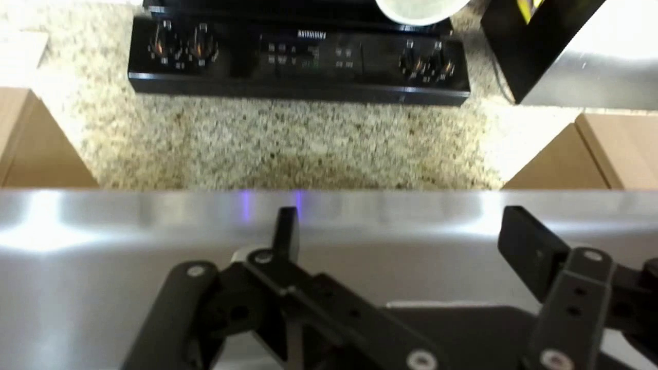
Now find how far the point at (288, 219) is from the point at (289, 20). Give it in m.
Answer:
0.856
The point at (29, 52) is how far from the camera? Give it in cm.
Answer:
84.1
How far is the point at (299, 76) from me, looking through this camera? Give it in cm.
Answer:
85.6
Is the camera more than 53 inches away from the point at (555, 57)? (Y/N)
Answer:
N.
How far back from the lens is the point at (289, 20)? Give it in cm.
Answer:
89.4
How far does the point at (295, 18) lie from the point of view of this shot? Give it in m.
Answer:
0.898
